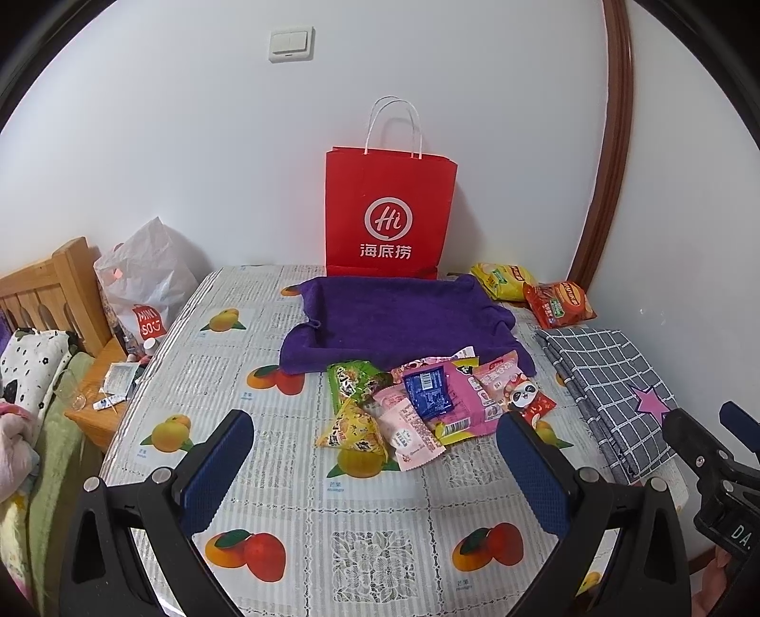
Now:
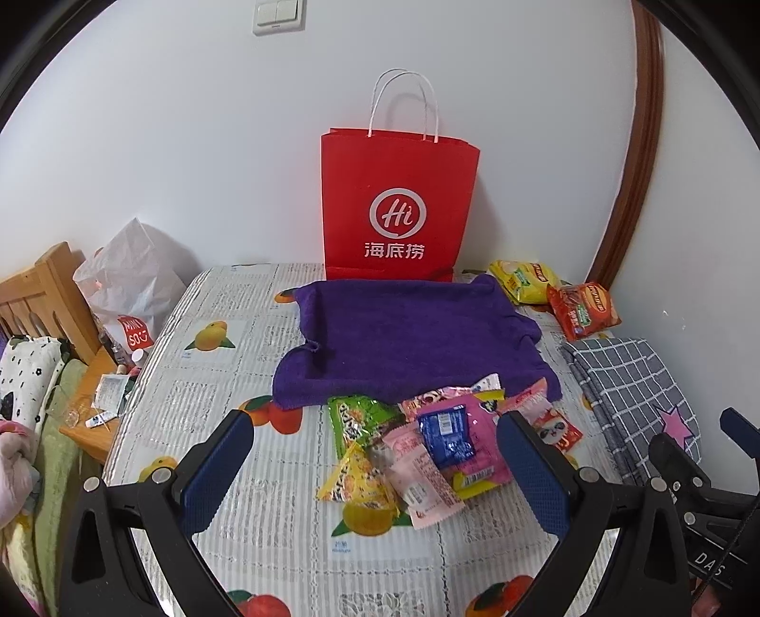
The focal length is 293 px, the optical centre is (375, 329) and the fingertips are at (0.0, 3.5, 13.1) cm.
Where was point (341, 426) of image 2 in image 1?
[338, 386]
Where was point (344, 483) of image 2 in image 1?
[340, 425]
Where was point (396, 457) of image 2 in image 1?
[384, 410]
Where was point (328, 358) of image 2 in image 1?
[328, 338]
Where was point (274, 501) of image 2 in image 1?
[277, 449]
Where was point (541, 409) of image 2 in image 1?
[511, 373]
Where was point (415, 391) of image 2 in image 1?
[402, 359]
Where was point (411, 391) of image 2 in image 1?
[398, 360]
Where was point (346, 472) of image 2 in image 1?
[341, 418]
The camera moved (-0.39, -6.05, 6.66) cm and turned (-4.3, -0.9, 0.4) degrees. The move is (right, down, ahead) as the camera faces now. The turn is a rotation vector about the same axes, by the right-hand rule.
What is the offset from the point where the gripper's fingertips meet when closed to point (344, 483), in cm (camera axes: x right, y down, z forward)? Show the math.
In image 1: (340, 425)
Lens distortion: too large to triangulate
Depth ~ 24.1 cm
Right of the camera ~ -2.8 cm
Down from the camera ~ 14.1 cm
Offset = (right, down, depth) - fingertips = (-2.8, 14.1, 24.1) - (0.0, 3.5, 13.1) = (-2.8, 10.6, 11.0) cm
Would closing now pinch that exact spot? no
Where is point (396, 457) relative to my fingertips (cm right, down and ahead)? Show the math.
In image 1: (384, 410)
Lens distortion: too large to triangulate
Depth ~ 28.6 cm
Right of the camera ~ 2.2 cm
Down from the camera ~ 13.4 cm
Offset = (right, down, depth) - fingertips = (2.2, 13.4, 28.6) - (0.0, 3.5, 13.1) = (2.2, 9.9, 15.5) cm
Would closing now pinch that exact spot? no
